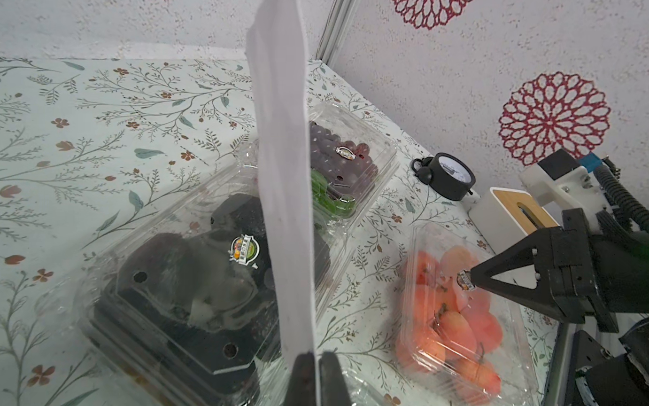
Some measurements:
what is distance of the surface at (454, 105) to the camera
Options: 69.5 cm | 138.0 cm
69.5 cm
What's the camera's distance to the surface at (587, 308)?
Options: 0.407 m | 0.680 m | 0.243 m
0.243 m
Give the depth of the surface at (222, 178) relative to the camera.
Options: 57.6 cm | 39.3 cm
39.3 cm
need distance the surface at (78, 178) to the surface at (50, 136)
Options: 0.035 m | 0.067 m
0.067 m
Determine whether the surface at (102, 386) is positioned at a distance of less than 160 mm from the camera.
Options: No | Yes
No
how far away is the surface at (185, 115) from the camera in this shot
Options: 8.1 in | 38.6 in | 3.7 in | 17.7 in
17.7 in
